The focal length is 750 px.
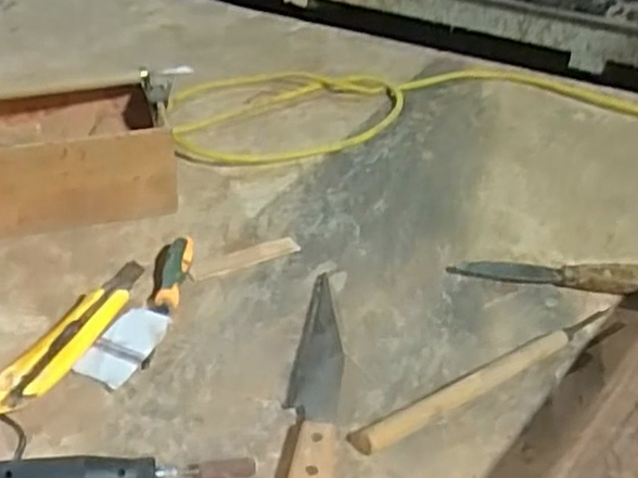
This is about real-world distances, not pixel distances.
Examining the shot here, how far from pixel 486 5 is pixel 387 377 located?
236.0cm

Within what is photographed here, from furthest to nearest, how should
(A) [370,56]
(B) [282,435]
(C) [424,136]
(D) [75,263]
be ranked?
(A) [370,56]
(C) [424,136]
(D) [75,263]
(B) [282,435]

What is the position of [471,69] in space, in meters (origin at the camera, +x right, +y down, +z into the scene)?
(0.200, -0.223, 1.003)

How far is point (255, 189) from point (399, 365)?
0.266m

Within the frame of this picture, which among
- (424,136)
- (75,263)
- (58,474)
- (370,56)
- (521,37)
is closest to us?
(58,474)

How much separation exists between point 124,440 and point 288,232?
10.27 inches

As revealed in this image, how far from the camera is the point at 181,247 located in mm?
612

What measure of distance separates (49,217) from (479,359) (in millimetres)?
386

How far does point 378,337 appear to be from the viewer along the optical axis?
565mm

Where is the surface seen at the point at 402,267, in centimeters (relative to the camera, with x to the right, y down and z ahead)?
(7.1, 2.4, 64.6)

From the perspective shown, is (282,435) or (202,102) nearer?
(282,435)

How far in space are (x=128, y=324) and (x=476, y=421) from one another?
0.841 ft

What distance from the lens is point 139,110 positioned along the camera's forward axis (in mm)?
781

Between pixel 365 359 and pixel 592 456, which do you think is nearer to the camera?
pixel 592 456

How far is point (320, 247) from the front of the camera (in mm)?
658

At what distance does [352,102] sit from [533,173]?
24.0cm

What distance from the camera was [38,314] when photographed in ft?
1.860

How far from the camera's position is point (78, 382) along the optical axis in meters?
0.509

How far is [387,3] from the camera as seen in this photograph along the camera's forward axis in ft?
8.833

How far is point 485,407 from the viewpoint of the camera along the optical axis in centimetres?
51.8

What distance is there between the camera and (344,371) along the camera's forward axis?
527 mm

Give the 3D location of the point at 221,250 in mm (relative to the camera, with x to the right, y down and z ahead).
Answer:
(-85, 10, 650)
